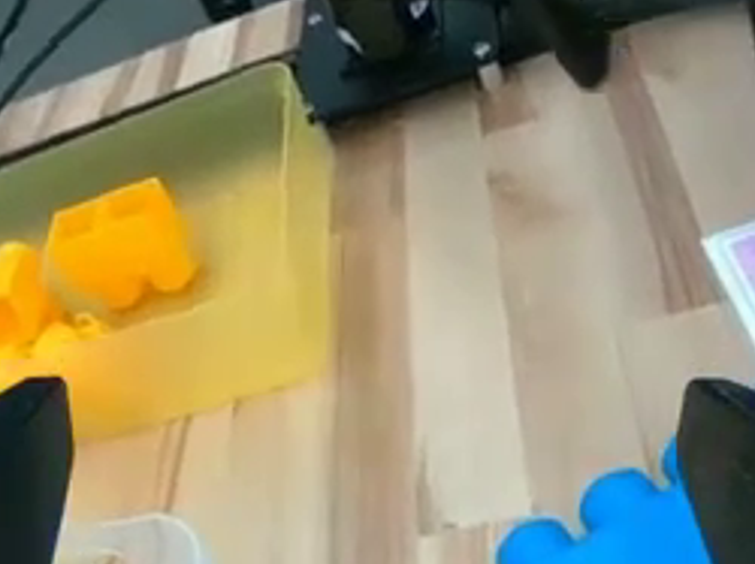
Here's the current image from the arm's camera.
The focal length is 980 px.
Question: Straight-line distance, the yellow plastic building brick at (119,236) to the yellow bin at (218,342) in millimeters?
Answer: 111 mm

Question: What gripper opening do I need for the yellow plastic building brick at (119,236) in millimeters?
Answer: 69 mm

Question: what is distance of the yellow plastic building brick at (119,236) to the camera
Give it in millimeters.
Answer: 513 mm

